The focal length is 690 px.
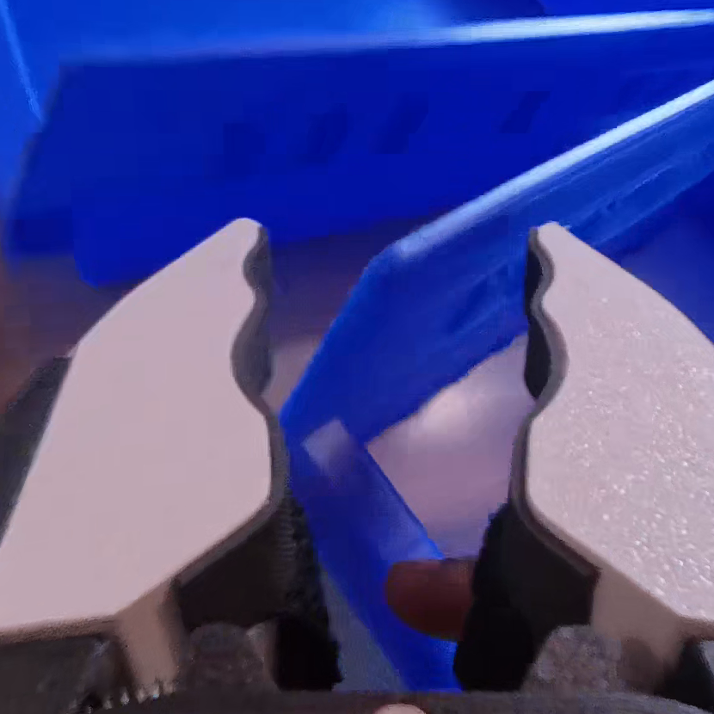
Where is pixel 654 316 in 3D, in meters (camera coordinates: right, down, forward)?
(0.044, -0.007, 0.099)

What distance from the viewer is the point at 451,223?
0.404 feet

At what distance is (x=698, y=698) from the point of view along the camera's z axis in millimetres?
61

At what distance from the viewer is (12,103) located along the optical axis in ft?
0.543

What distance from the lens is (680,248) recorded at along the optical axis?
0.299m

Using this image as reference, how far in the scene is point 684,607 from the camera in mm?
65

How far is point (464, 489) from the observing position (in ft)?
0.723

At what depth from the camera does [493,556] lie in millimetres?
126

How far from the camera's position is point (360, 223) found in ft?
0.795

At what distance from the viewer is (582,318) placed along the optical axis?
0.099 m
